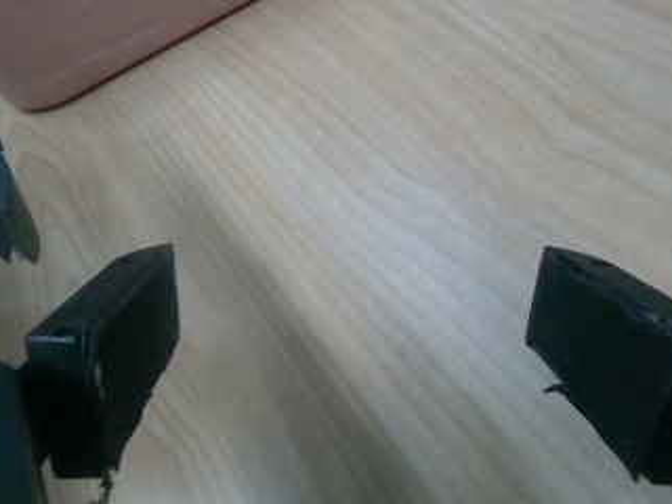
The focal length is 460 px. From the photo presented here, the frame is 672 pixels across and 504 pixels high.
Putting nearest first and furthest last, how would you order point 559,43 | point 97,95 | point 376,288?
point 376,288
point 559,43
point 97,95

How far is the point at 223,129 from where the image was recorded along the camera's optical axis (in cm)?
20.2

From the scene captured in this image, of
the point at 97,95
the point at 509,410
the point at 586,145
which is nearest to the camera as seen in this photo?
the point at 509,410

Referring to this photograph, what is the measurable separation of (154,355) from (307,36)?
0.20 m

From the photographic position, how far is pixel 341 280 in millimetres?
155

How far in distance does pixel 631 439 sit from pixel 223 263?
13.0 cm

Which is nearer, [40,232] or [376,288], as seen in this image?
[376,288]

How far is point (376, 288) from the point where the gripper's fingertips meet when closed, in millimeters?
41

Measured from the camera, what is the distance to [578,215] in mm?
157

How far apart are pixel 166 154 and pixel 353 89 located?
0.09 metres

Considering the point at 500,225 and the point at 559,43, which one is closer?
the point at 500,225

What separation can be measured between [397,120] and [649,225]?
0.316ft

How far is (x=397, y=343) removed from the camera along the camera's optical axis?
14.1 centimetres

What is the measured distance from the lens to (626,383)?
0.224 ft

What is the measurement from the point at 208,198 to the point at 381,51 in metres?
0.11

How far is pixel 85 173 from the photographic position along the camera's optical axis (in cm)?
19.9

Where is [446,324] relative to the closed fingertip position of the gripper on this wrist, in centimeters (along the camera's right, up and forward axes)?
(3.2, -1.6, 3.0)

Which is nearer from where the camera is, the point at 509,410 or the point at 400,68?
the point at 509,410

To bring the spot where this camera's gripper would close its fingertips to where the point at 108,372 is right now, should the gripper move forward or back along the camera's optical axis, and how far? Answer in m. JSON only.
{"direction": "back", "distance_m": 0.052}

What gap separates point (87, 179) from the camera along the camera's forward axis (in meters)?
0.20

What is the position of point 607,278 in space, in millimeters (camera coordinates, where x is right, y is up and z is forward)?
(44, -4, 76)

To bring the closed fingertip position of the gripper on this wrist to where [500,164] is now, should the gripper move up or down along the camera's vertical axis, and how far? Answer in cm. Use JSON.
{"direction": "up", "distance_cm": 3.9}

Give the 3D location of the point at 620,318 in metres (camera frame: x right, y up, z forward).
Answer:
(0.042, -0.010, 0.069)

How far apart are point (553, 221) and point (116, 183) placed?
173 mm

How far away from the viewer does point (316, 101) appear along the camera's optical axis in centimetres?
20.4

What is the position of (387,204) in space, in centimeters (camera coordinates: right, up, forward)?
(1.9, 1.7, 17.0)

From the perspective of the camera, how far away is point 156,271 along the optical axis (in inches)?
3.12
